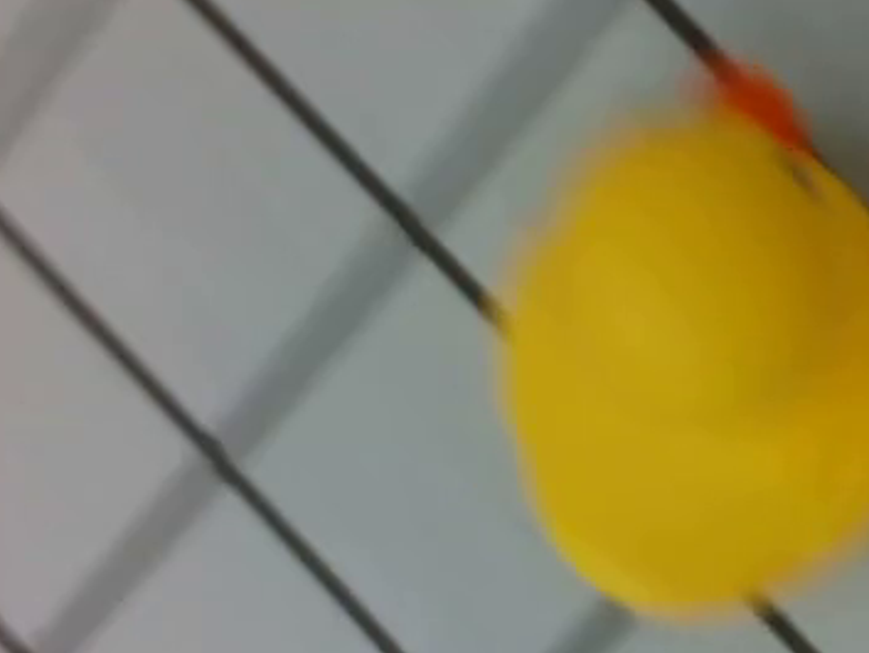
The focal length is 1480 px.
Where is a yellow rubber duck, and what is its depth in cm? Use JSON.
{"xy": [712, 363], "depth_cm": 14.0}
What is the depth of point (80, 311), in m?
0.203
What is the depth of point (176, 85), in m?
0.196
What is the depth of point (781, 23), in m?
0.175
